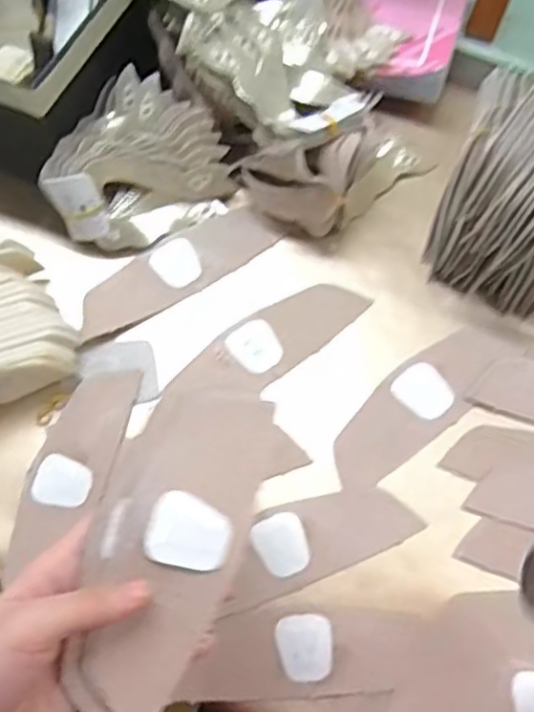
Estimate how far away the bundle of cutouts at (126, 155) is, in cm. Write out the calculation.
Opposite edges: (54, 208), (209, 110)
Physical size ≈ 14.2 cm
Size in pixels = √((209 − 54)² + (208 − 110)²) = 183 px
Focal length ≈ 680 px
Depth = focal length × physical size ÷ size in pixels = 680 × 14.2 ÷ 183 = 52.8 cm
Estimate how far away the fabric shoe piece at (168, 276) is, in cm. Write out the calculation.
Opposite edges: (81, 327), (273, 224)
Physical size ≈ 16.7 cm
Size in pixels = √((273 − 81)² + (327 − 224)²) = 218 px
Depth = focal length × physical size ÷ size in pixels = 680 × 16.7 ÷ 218 = 52.1 cm
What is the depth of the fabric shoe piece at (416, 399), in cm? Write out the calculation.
Opposite edges: (338, 475), (507, 341)
Physical size ≈ 15.3 cm
Size in pixels = √((507 − 338)² + (475 − 341)²) = 216 px
Depth = focal length × physical size ÷ size in pixels = 680 × 15.3 ÷ 216 = 48.2 cm
